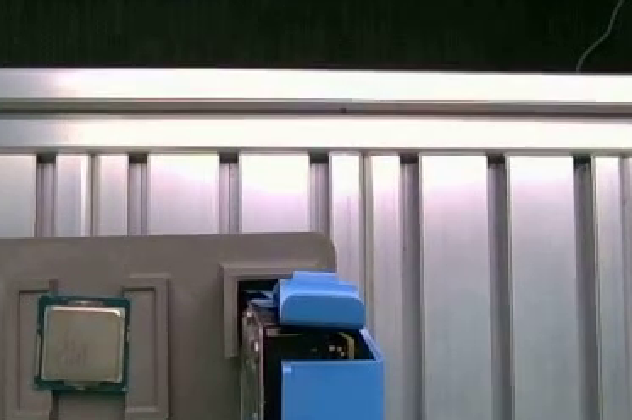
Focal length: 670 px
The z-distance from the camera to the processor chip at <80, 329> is 263 millimetres.
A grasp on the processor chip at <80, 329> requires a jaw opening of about 35 millimetres.
